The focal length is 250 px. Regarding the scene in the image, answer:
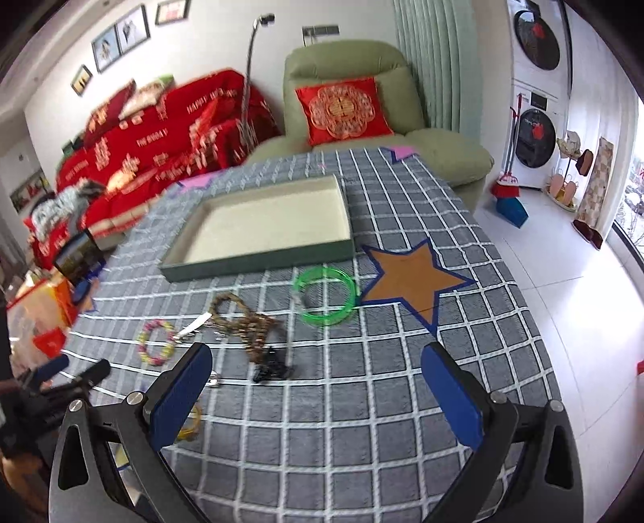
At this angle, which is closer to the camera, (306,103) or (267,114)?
(306,103)

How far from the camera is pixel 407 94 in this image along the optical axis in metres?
1.030

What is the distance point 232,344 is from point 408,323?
0.196 m

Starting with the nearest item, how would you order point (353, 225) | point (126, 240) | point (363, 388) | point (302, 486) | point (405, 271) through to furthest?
point (302, 486) < point (363, 388) < point (405, 271) < point (353, 225) < point (126, 240)

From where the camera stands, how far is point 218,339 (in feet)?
0.884

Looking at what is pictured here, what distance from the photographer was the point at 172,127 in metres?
1.327

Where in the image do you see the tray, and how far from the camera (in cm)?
(258, 257), 31.7 cm

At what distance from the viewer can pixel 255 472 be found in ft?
0.539

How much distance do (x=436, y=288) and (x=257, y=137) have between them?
1403 millimetres

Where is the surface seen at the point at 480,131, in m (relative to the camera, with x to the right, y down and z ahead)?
(0.792, -0.690, 0.841)

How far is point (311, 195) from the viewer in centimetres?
46.6

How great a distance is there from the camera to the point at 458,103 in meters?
0.818

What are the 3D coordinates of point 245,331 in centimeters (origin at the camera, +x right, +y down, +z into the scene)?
(-8.0, 6.5, 27.2)

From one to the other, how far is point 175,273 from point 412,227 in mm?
373

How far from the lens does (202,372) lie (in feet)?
0.315

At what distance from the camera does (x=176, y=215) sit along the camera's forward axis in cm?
51.9

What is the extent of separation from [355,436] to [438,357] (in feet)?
0.461

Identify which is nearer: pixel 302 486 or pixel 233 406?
pixel 302 486
